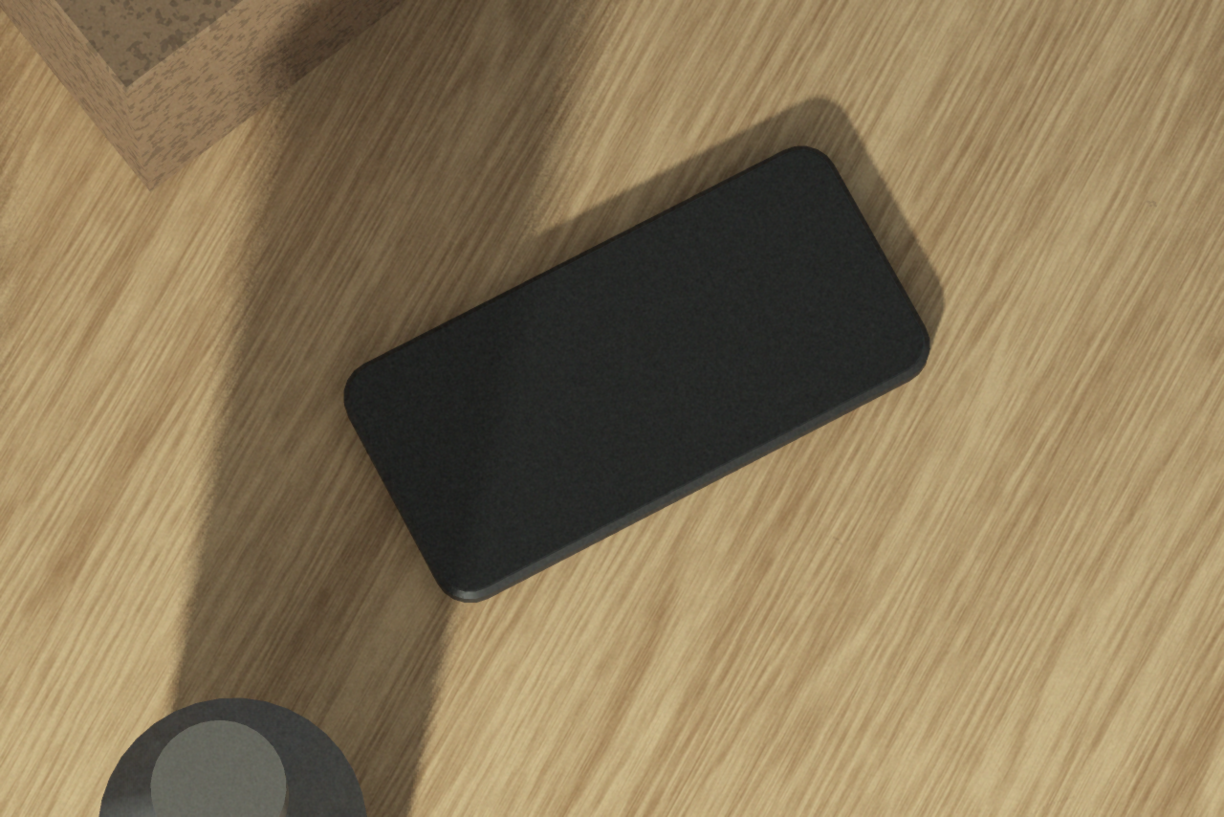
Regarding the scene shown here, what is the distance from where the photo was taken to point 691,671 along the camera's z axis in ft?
4.701

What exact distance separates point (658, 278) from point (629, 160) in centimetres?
3.6

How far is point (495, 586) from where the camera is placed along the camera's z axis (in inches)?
56.30

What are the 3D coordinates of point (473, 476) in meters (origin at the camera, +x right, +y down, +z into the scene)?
(-0.036, 0.018, 1.436)

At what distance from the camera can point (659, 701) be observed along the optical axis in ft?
4.694

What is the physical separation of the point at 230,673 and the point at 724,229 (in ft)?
0.565

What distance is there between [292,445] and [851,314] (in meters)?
0.149

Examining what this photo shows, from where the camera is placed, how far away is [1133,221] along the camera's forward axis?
146.3 cm

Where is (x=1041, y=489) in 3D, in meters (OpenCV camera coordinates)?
(0.111, 0.021, 1.445)

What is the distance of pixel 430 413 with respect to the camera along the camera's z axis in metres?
1.440

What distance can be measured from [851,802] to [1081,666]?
0.069 meters

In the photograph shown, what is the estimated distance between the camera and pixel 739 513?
144.3cm

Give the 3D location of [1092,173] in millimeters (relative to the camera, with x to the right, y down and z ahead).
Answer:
(126, -62, 1466)

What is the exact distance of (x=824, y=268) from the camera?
1451 millimetres

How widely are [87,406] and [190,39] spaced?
4.66 inches

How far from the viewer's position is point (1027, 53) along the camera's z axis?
147.4 centimetres

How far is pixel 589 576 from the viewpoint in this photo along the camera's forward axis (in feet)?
4.719

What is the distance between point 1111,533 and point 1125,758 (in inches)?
2.32
